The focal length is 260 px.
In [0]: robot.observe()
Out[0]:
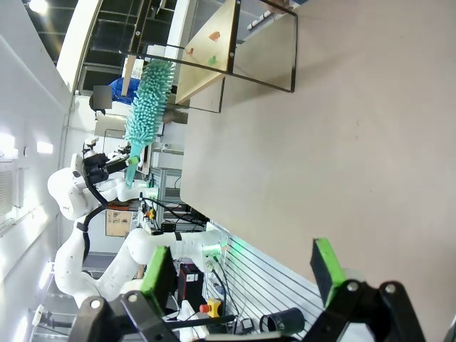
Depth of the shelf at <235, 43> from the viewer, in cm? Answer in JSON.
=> {"estimate_cm": 45.3}
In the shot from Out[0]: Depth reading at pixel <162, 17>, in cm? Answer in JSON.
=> {"estimate_cm": 409.6}
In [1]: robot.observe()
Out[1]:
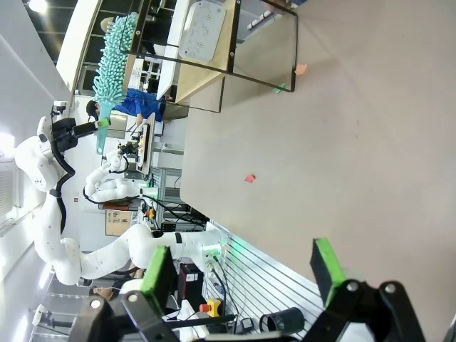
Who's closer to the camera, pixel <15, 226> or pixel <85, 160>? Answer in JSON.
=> {"estimate": "pixel <15, 226>"}
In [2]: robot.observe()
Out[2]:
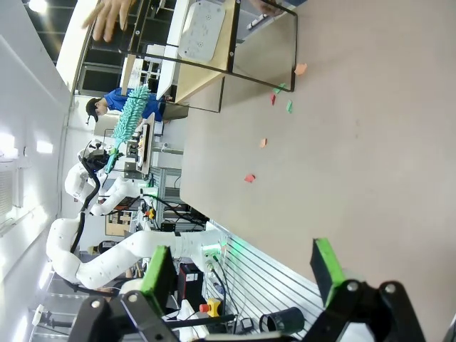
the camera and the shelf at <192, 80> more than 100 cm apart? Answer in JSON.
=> {"estimate": false}
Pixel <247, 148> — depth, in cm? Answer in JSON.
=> {"estimate_cm": 68.7}
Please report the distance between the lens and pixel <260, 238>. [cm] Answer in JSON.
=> {"estimate_cm": 59.7}
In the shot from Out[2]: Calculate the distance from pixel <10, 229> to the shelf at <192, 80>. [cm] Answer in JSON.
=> {"estimate_cm": 332.8}
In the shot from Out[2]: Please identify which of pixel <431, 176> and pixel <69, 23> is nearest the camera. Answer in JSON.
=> {"estimate": "pixel <431, 176>"}
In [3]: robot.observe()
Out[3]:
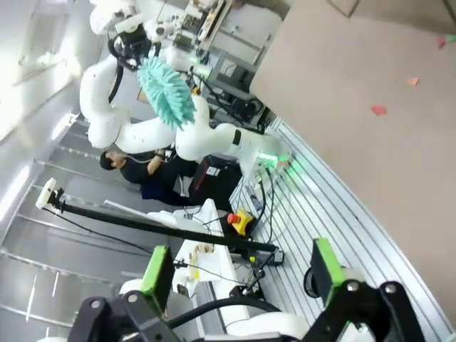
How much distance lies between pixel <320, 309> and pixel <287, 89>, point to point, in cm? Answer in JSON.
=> {"estimate_cm": 67.1}
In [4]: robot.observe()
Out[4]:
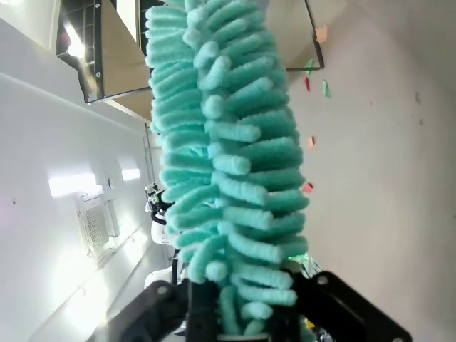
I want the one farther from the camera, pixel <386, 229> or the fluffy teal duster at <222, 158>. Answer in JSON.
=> {"estimate": "pixel <386, 229>"}
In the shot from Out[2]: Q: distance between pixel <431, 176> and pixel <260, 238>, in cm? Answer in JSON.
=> {"estimate_cm": 41.7}
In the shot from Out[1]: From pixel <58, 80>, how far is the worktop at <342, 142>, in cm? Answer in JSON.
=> {"estimate_cm": 516.7}
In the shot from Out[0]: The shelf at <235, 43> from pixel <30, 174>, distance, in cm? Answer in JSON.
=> {"estimate_cm": 406.5}
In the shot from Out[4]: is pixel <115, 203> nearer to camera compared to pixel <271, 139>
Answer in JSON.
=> {"estimate": false}
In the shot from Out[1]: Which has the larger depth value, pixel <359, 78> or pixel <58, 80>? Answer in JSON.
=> {"estimate": "pixel <58, 80>"}
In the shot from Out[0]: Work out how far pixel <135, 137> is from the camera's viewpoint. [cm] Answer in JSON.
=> {"estimate_cm": 73.7}
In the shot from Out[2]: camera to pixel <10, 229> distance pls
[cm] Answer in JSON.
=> {"estimate_cm": 236.9}
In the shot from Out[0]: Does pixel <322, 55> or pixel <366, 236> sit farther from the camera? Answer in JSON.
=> {"estimate": "pixel <322, 55>"}
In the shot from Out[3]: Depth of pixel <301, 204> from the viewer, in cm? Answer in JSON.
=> {"estimate_cm": 80.4}
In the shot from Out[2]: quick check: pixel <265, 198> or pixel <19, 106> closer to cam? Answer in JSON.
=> {"estimate": "pixel <265, 198>"}
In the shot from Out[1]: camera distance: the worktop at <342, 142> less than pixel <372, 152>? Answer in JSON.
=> {"estimate": false}
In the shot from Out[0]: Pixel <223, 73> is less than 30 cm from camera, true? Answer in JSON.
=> {"estimate": false}
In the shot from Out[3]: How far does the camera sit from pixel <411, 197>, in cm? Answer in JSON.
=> {"estimate_cm": 35.2}
